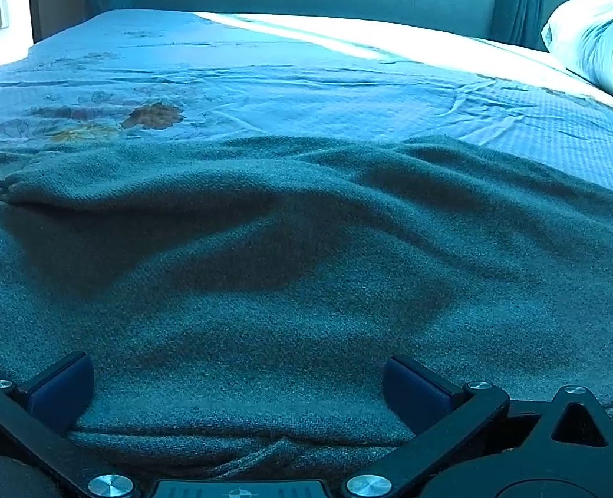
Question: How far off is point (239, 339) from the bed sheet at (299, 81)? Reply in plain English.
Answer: Estimated: 16.1 inches.

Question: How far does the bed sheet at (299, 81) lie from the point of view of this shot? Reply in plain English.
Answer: Looks like 19.2 inches.

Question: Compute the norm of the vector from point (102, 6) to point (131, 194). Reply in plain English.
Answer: roughly 59.9 inches

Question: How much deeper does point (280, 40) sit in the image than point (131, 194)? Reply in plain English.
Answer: Point (280, 40) is farther by 21.6 inches.

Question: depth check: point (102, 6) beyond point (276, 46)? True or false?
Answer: true

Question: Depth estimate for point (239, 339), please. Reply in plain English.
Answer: Close to 5.9 inches.

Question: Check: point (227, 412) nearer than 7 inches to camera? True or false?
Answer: true

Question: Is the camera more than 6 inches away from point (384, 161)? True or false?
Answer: true

